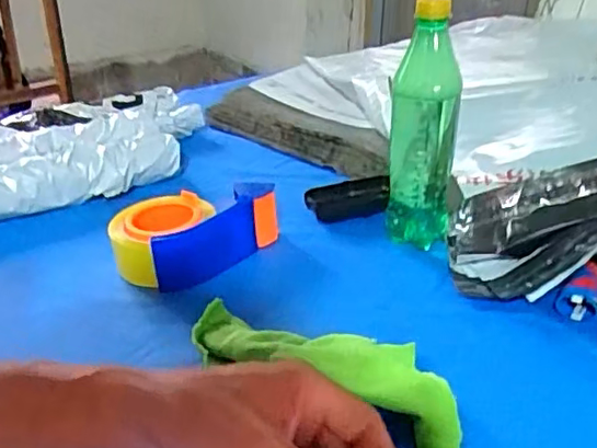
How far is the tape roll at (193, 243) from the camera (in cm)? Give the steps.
Edge pixels: (113, 256), (277, 217)
True size ~ 16.6 cm
Apparent size = sqrt((277 - 113)**2 + (256 - 217)**2) = 169 px
Focal length ~ 650 px
Distance from the camera = focal length * true size / apparent size = 650 * 16.6 / 169 = 63.8 cm
